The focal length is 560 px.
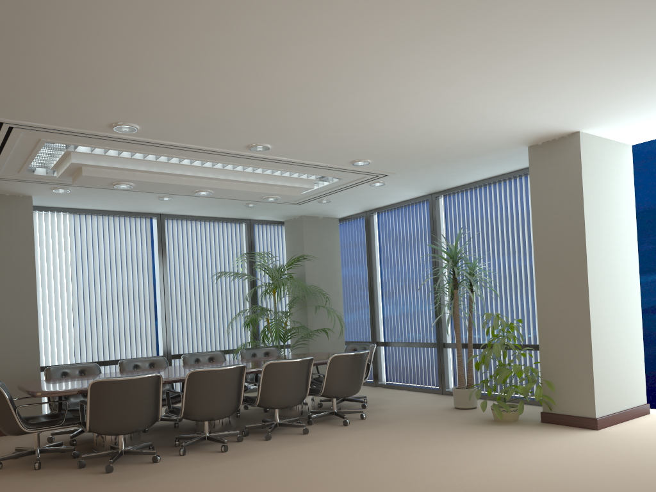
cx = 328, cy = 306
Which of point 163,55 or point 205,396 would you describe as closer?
point 163,55

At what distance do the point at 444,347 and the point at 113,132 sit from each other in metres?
5.47

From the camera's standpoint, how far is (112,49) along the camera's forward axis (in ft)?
11.6

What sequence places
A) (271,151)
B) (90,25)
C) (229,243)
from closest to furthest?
(90,25) < (271,151) < (229,243)

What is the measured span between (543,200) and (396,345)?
3874 millimetres

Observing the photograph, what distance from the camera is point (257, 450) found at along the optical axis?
18.4ft

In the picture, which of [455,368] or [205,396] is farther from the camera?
[455,368]

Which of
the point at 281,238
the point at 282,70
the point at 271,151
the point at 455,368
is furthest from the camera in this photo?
the point at 281,238

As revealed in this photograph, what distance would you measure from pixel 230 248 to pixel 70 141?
471cm

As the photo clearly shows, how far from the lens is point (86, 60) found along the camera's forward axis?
3.65 meters

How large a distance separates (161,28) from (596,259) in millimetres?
4680

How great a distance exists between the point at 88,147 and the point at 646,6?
15.3 ft

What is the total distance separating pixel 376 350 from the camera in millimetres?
9685

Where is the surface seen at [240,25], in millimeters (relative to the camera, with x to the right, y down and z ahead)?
(-513, -1646, 3312)

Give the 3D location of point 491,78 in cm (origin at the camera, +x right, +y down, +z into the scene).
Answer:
(124, -173, 429)

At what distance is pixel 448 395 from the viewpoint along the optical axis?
8405 millimetres

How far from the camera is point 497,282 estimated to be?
7.78 meters

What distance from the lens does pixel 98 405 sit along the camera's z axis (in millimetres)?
5025

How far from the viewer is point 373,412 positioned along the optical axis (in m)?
7.36

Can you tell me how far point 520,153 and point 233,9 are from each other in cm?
434

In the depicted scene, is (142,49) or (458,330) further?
(458,330)

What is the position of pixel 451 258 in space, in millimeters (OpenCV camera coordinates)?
(1568, -605, 7181)

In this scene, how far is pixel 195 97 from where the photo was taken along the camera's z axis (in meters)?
4.35
